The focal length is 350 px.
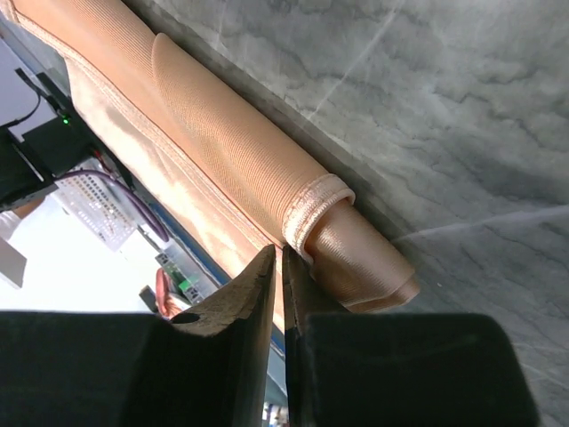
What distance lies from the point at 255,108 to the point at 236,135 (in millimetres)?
10

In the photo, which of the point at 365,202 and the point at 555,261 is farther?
the point at 365,202

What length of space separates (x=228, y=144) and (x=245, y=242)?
0.234 feet

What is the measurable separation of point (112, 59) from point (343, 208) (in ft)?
0.36

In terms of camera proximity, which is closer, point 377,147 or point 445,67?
point 445,67

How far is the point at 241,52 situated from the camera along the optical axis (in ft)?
0.30

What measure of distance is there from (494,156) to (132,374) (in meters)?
0.06

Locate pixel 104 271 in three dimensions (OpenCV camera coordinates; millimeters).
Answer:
(-1259, 405, 2340)

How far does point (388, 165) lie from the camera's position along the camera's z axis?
3.05 inches

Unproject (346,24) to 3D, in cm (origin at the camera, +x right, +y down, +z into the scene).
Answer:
(1.0, -3.4, 6.3)

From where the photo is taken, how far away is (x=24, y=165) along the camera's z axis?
0.40 m

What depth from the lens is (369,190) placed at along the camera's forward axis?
88mm

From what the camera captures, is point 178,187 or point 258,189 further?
point 178,187

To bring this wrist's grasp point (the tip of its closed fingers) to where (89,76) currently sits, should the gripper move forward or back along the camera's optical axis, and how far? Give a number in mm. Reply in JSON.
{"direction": "forward", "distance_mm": 22}

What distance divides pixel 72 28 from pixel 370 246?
5.90 inches

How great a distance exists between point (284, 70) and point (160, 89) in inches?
2.26

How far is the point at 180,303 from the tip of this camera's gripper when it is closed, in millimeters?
957

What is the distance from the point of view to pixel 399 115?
67mm

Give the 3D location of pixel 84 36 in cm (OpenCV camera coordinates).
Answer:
(-8.4, -7.1, 14.0)

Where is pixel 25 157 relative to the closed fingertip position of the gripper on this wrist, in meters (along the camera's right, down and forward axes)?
(-0.306, -0.081, 0.255)

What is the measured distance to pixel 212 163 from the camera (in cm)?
12.6

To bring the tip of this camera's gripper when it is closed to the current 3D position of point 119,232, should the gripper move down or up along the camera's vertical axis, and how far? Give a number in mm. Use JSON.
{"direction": "down", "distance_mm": 40}

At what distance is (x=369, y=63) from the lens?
0.06 metres

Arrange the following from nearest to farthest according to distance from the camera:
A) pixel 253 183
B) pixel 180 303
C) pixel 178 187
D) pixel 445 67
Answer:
pixel 445 67
pixel 253 183
pixel 178 187
pixel 180 303

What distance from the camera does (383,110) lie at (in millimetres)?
69

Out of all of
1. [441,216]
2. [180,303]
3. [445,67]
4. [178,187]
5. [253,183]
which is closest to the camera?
[445,67]

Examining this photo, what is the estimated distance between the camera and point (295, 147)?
9.9 cm
